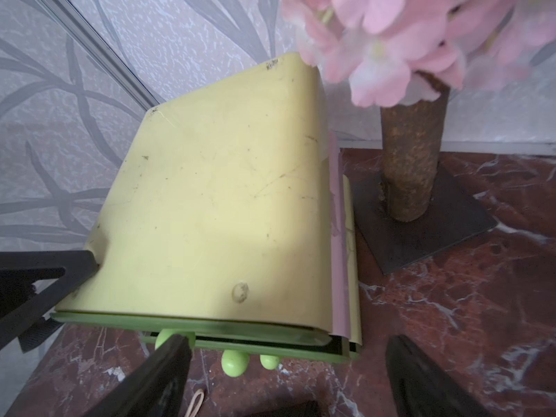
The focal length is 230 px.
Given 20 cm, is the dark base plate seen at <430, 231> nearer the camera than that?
No
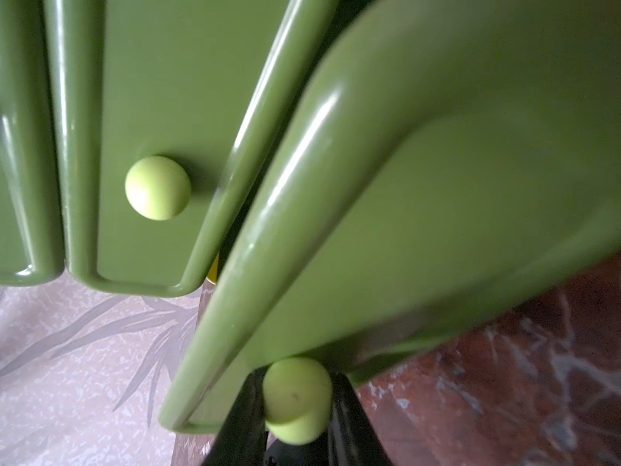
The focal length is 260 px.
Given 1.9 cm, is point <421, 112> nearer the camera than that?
No
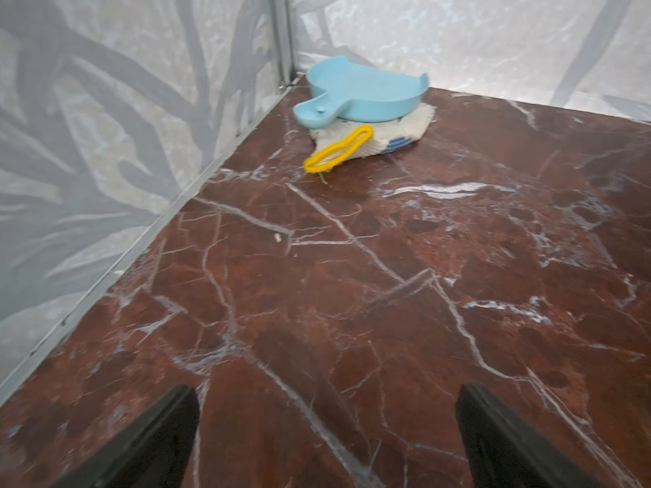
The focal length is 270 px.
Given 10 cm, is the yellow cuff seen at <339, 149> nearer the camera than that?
No
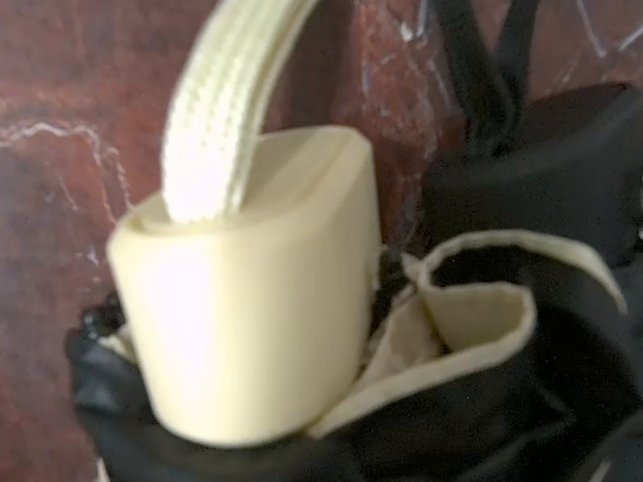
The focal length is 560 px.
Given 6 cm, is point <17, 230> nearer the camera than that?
No
